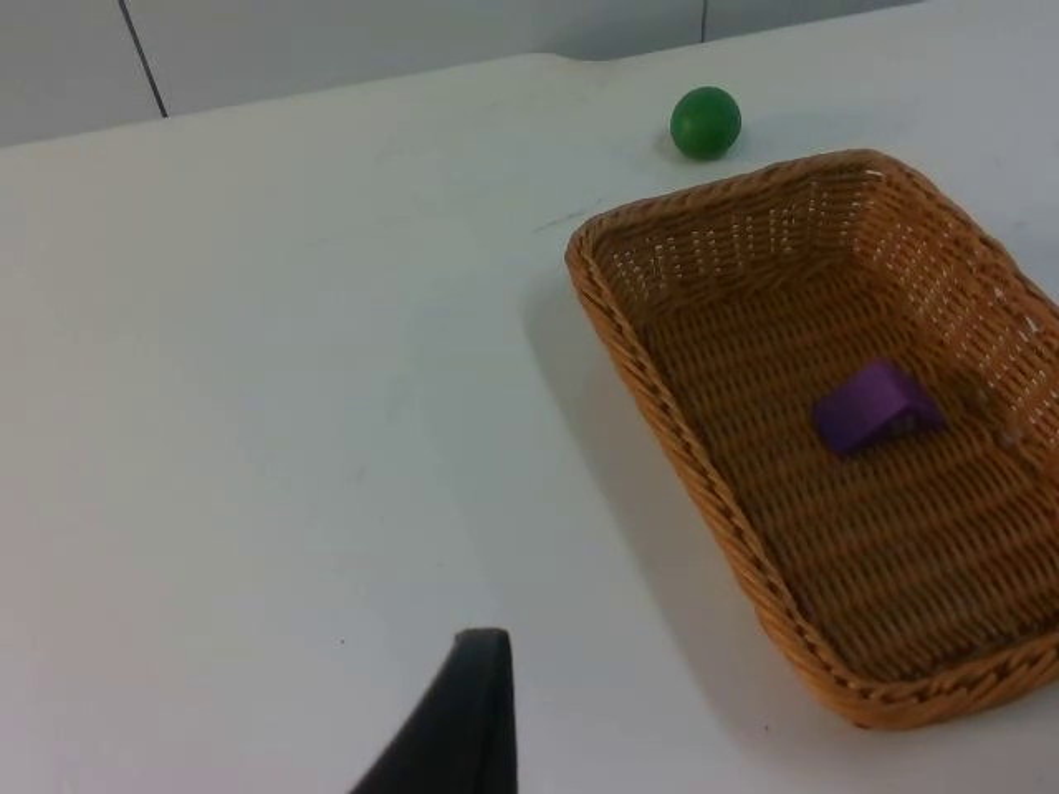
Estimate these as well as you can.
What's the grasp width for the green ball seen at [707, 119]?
About 4 centimeters
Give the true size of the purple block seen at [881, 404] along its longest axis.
About 5 centimeters
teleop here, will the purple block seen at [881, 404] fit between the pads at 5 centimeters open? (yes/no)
Yes
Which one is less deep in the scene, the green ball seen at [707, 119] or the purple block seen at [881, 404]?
The purple block
